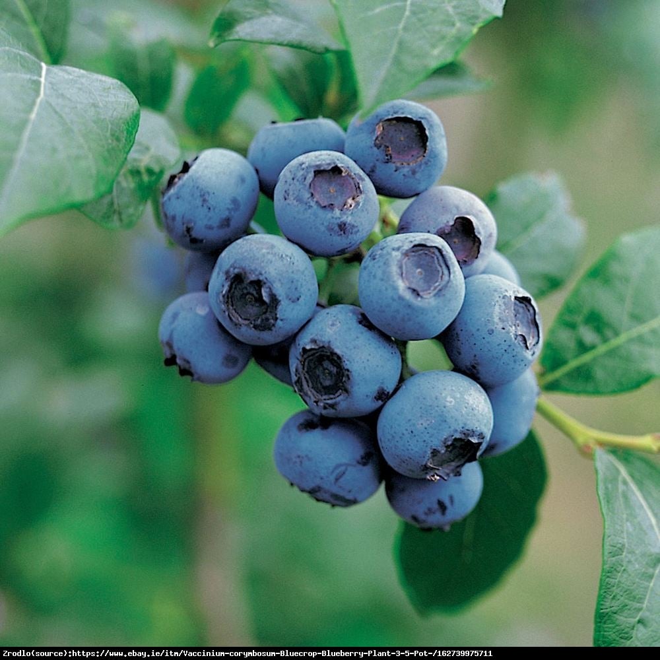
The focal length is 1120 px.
<question>For a 3.7 cm opening, is the blueberry cluster at column 370, row 334 narrow enough? Return a boolean.</question>
<answer>False</answer>
<question>width of the blueberry at column 435, row 425?</question>
<answer>Approx. 1.5 cm.</answer>
<question>Give me the range from the camera to the blueberry cluster at column 370, row 334.</question>
<answer>Approx. 14.4 cm.</answer>
<question>What is the direct line distance between the blueberry at column 435, row 425 and the dark spot on berry at column 251, row 302?</question>
<answer>Approx. 2.8 cm.</answer>
<question>Range to the blueberry at column 435, row 425?</question>
<answer>Approx. 14.1 cm.</answer>
